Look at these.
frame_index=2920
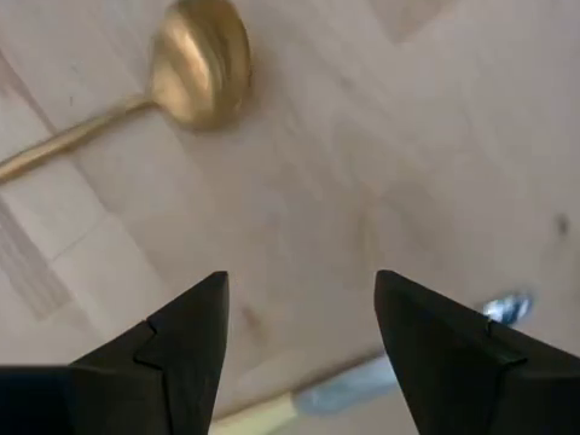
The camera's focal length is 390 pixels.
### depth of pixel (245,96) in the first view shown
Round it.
17 cm

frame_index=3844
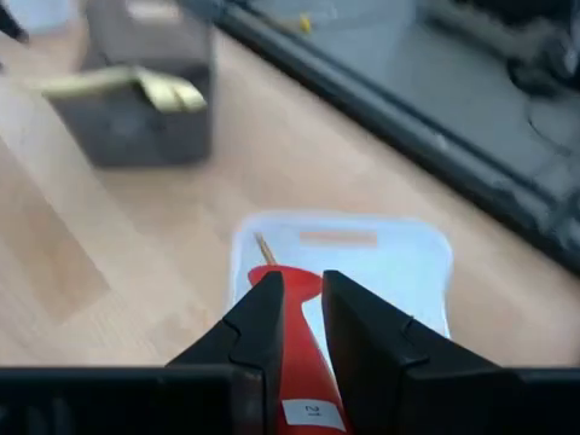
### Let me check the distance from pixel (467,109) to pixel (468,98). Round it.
9 cm

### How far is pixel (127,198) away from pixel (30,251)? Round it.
9 cm

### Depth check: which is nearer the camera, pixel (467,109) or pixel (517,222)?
pixel (517,222)

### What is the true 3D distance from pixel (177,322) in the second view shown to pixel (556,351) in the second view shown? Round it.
29 cm

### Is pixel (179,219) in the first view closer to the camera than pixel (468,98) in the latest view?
yep

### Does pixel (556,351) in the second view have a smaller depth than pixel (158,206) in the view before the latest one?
nope

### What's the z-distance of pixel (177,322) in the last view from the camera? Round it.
29 cm

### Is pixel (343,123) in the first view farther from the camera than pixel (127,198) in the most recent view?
nope

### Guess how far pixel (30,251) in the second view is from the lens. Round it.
31 cm

